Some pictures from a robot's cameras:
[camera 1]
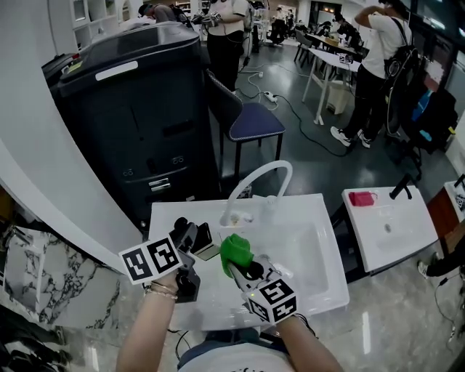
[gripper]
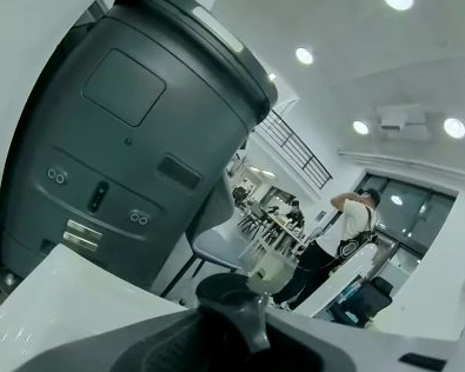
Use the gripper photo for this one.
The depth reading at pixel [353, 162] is 5.76 meters.
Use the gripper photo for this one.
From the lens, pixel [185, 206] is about 0.50 meters away.
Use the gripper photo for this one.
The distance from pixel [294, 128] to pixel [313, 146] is 0.92 meters.
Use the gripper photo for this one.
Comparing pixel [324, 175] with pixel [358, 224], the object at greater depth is pixel [324, 175].
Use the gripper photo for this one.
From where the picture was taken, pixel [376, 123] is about 4.22 meters away.
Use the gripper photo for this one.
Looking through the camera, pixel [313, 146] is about 5.96 meters away.
